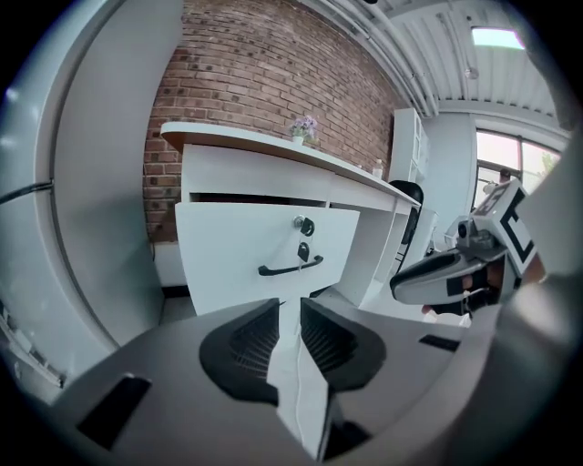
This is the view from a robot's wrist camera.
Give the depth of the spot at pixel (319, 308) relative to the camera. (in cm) 9.1cm.
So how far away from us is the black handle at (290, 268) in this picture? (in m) 0.198m.
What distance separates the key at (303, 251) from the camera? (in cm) 18.2cm.
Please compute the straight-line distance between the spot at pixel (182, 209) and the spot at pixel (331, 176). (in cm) 32.2cm.
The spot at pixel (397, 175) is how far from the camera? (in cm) 128.1cm.
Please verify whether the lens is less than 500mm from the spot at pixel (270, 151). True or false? True.
